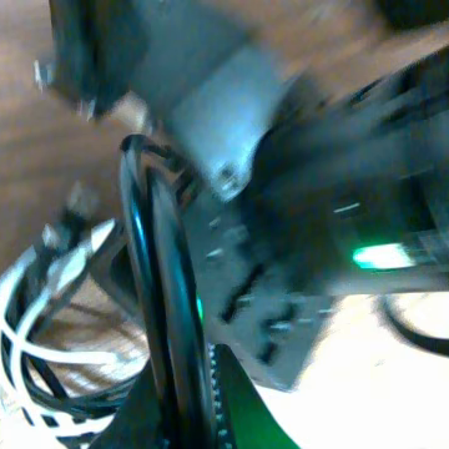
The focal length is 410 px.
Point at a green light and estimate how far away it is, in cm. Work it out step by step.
Location: (383, 256)
Opposite edges: (353, 256), (408, 256)
Span in pixels = 408 − 353 = 55 px
Physical span ≈ 1.2 cm
Depth = focal length × physical span ÷ span in pixels = 410 × 1.2 ÷ 55 = 8.9 cm
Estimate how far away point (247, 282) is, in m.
0.121
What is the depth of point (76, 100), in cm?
12.7
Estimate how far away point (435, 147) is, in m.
0.076
